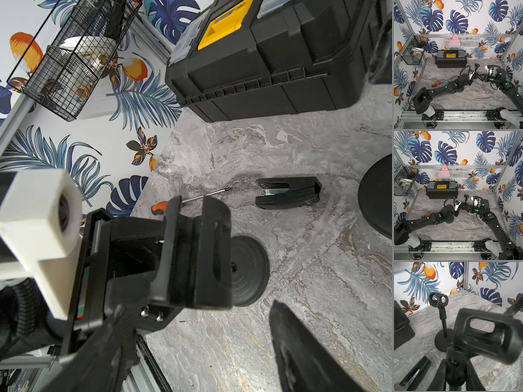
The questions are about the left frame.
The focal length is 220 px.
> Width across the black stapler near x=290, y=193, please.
4.9 cm
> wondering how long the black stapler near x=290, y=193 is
9.2 cm
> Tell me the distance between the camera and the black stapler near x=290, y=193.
35.4 cm
